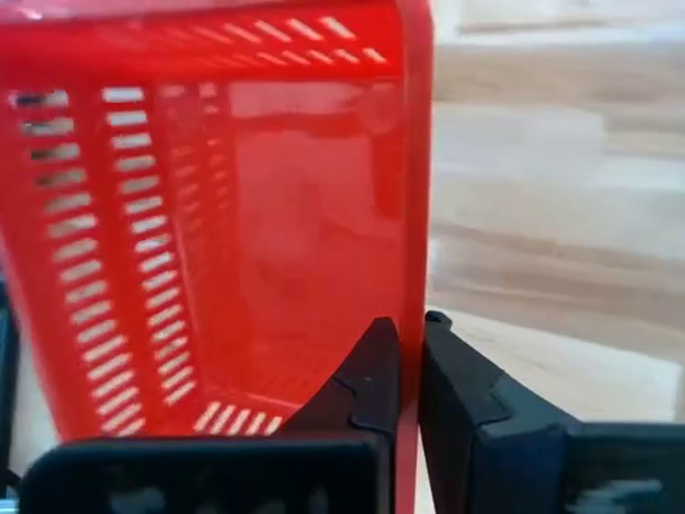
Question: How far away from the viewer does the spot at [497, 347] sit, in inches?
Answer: Approximately 11.0 inches.

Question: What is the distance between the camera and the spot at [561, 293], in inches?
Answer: Approximately 10.3 inches.

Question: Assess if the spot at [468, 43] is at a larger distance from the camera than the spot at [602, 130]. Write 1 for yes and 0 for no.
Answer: 1

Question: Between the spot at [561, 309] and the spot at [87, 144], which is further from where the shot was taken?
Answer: The spot at [561, 309].

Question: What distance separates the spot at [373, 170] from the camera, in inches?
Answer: Approximately 6.7 inches.

